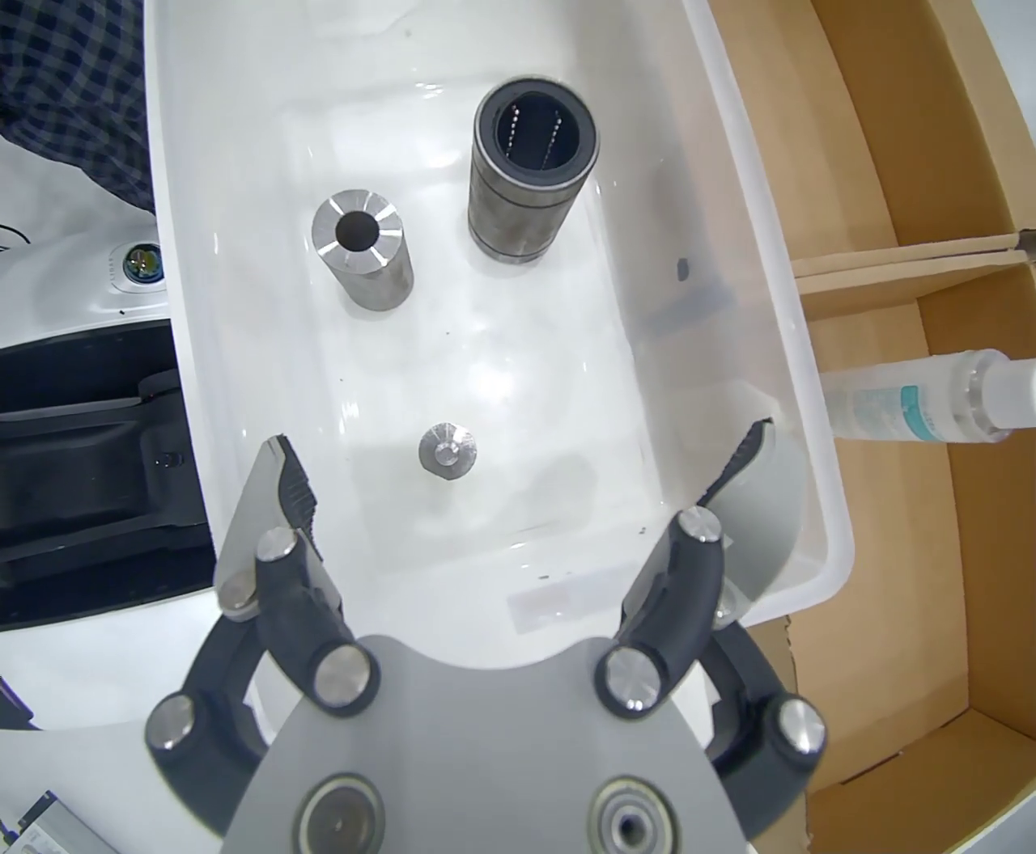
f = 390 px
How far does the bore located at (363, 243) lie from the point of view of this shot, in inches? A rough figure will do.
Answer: 7 in.
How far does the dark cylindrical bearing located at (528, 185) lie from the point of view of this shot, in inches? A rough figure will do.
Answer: 6 in.
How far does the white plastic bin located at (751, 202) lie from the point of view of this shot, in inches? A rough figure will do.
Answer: 5 in.
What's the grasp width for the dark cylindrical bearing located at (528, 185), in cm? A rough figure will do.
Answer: 5 cm.
